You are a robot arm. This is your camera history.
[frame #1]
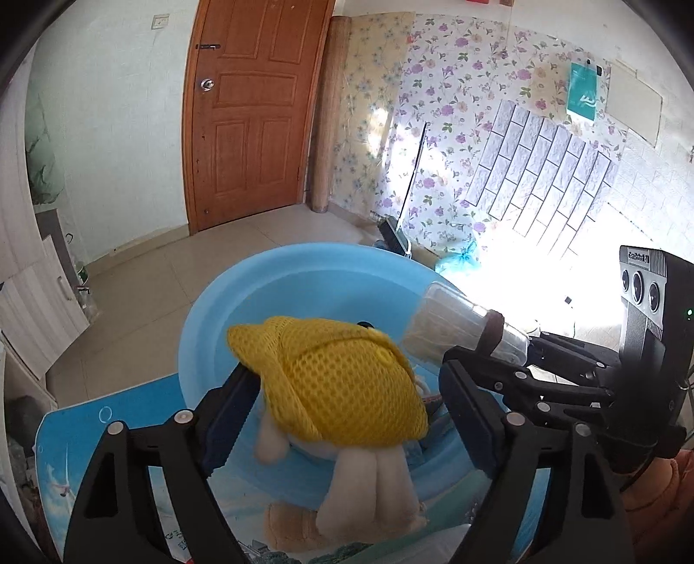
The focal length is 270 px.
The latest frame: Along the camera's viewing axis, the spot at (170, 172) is 1.080 meters out.
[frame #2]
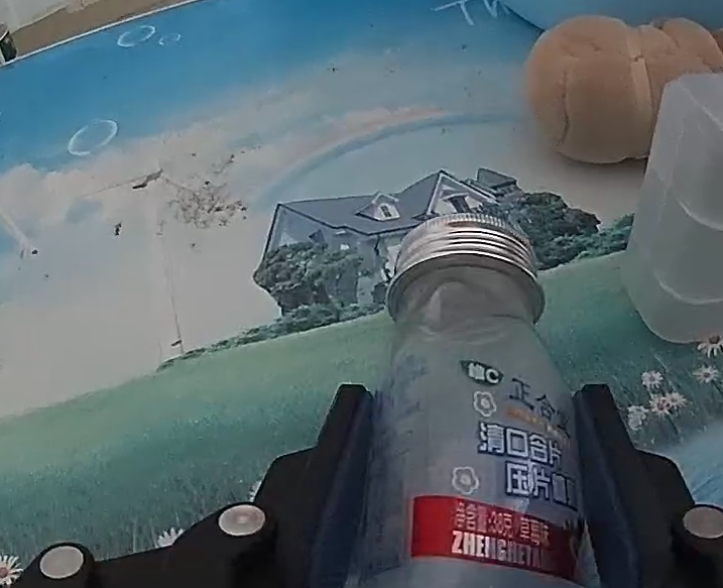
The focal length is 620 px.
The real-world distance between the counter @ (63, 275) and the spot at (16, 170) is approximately 0.070 meters.
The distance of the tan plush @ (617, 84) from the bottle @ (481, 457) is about 0.111 meters.
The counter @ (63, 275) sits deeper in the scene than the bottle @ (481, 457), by 0.083 meters.
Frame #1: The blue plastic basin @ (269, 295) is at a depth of 0.255 meters.
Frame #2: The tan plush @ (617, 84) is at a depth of 0.148 meters.
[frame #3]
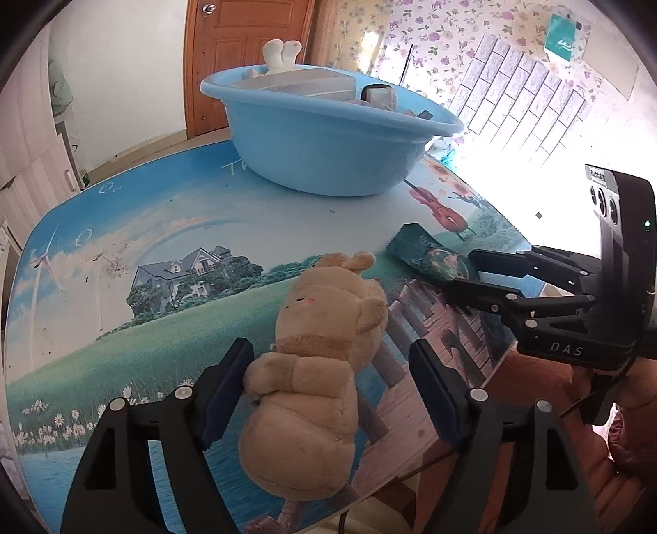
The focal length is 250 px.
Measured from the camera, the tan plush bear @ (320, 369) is 0.085 meters away.
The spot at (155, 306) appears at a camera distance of 0.127 meters.
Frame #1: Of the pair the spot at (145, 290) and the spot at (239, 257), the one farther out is the spot at (239, 257).
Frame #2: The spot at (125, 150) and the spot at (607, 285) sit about 0.167 meters from each other.
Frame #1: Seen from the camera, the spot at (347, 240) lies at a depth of 1.615 meters.
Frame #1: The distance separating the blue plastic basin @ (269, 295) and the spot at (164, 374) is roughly 0.799 meters.
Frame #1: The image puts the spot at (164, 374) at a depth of 0.738 meters.
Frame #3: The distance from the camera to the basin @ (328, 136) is 0.145 meters.
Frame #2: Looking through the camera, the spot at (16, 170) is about 0.211 meters away.
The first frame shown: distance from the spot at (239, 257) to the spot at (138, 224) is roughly 0.646 meters
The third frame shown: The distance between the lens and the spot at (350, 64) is 1.246 meters.
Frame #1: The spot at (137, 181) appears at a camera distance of 0.960 meters.
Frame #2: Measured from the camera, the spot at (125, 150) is 0.209 meters away.
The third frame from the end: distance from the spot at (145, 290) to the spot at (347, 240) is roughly 1.175 meters
